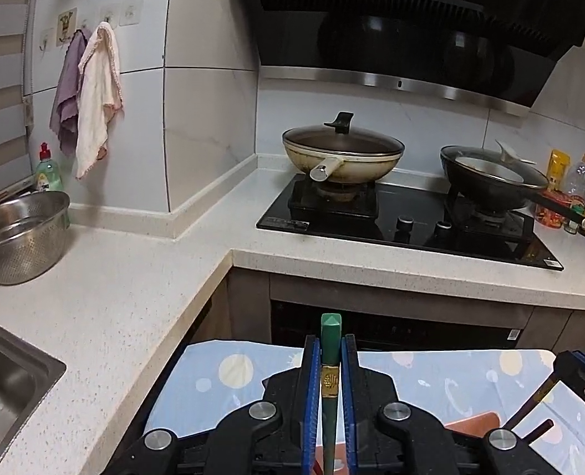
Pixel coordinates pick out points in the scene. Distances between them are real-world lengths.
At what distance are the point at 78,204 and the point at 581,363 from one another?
946 millimetres

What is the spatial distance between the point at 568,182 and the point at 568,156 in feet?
0.317

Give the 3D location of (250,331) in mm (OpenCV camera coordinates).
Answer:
(-102, 222, 790)

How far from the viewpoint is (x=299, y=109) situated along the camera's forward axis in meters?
1.103

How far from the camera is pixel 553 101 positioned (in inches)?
33.99

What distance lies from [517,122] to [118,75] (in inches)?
46.24

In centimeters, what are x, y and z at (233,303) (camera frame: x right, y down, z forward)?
(-13.6, 14.7, 75.4)

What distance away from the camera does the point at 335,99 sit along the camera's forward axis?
106.1cm

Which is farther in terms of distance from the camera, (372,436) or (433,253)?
(433,253)

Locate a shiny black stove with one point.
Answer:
(405, 229)

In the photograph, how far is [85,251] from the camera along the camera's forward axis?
0.640 metres

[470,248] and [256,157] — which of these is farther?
[256,157]

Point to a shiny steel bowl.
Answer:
(17, 236)

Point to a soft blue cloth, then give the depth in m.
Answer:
(468, 383), 0.440 m

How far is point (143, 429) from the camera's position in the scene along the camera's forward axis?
37.6cm

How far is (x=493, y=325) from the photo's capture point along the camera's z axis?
25.23 inches

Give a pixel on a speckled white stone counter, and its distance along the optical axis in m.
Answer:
(118, 295), 0.523 m

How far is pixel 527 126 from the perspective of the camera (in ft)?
3.053

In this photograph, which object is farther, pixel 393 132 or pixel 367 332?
pixel 393 132

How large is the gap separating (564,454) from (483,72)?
0.980m

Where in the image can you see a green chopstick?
[330, 415]

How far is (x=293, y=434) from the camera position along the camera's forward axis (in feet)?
0.228
